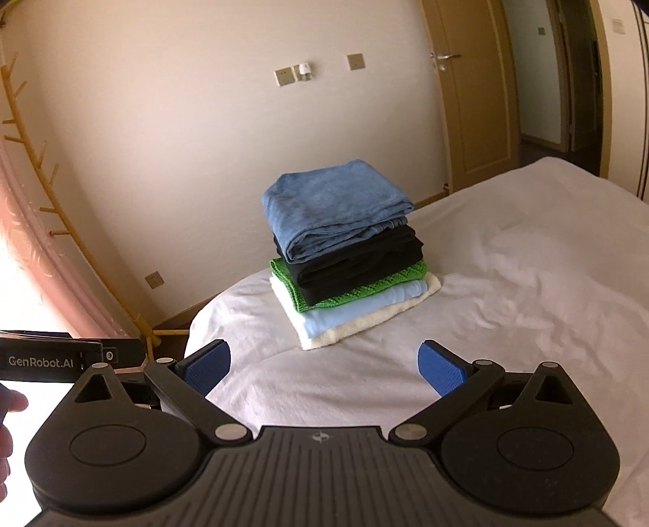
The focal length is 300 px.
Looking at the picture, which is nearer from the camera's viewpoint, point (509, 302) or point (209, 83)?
point (509, 302)

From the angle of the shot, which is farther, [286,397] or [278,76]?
[278,76]

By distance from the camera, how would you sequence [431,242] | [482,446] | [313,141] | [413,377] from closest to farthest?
[482,446] → [413,377] → [431,242] → [313,141]

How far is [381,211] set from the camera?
50.1 cm

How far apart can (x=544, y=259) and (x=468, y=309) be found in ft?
0.71

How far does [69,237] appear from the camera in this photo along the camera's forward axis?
38.44 inches

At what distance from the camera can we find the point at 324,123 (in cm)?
147.9

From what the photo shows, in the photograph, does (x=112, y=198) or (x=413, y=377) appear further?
(x=112, y=198)

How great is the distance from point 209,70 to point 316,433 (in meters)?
1.54

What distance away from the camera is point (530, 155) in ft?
7.78

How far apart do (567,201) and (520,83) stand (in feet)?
9.14

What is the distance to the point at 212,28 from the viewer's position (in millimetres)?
1016

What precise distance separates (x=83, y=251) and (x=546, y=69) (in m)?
3.97

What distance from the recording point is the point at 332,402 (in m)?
0.48

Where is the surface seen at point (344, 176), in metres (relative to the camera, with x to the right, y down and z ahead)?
(0.045, -0.202, 0.616)

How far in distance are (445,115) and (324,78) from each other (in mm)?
792

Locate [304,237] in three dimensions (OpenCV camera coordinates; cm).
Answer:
(-3.0, -5.5, 48.0)

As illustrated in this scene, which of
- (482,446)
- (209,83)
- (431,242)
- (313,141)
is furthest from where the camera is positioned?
(313,141)

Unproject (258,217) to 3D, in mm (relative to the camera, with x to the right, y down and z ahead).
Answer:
(-344, -292, 1595)

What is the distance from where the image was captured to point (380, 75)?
4.714 ft

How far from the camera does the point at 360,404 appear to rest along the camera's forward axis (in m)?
0.46

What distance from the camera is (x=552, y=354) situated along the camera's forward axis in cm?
41.1

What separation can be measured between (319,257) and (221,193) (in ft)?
3.75
